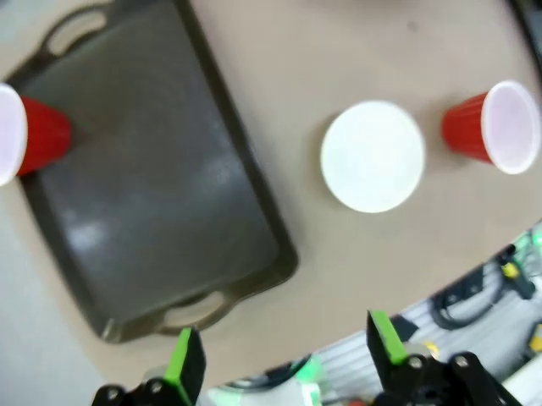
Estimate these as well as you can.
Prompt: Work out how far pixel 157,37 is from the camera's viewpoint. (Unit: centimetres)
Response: Somewhere near 28.2 centimeters.

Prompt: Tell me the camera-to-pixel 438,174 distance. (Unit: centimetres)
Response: Depth: 36.0 centimeters.

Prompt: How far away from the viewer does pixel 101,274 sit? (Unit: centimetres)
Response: I'd estimate 33.9 centimeters.

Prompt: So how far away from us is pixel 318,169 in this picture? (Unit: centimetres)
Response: Close to 35.2 centimeters.

